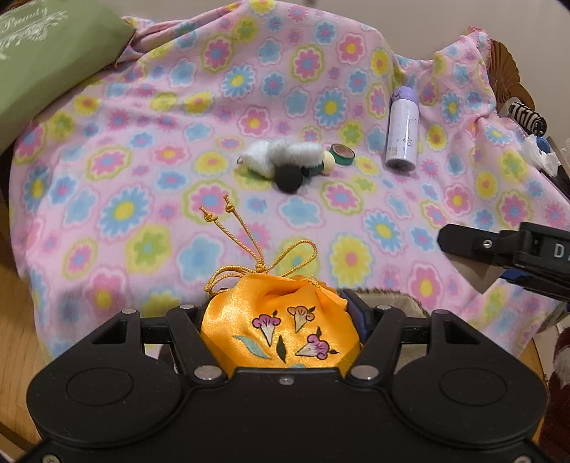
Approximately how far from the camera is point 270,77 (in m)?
0.435

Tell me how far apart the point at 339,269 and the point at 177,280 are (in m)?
0.169

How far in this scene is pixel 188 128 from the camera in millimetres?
406

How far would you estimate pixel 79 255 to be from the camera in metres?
0.220

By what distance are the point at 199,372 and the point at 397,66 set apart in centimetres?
61.7

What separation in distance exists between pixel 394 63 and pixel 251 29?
11.95 inches

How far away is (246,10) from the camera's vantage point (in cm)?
36.2

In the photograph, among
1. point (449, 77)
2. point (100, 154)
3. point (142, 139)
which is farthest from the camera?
point (449, 77)

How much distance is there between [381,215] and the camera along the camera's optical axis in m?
0.369

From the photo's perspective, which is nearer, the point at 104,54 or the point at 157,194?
the point at 157,194

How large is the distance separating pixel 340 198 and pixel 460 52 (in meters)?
0.444

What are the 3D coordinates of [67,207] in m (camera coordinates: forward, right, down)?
(0.246, -0.276, -0.031)

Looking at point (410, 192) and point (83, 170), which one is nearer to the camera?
point (83, 170)

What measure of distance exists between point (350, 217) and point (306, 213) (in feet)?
0.198

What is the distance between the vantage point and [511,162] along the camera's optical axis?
13.00 inches

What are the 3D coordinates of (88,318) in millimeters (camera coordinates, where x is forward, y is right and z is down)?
(213, -211, 92)

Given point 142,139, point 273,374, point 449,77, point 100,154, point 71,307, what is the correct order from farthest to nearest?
point 449,77 → point 142,139 → point 100,154 → point 71,307 → point 273,374

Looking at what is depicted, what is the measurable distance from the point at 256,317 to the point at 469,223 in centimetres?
45.1

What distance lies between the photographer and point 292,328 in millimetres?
98

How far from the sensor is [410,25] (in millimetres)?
406

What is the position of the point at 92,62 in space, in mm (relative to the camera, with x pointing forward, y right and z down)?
(300, -347, -302)

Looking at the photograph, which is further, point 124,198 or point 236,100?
point 236,100

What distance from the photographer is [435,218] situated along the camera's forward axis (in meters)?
0.392
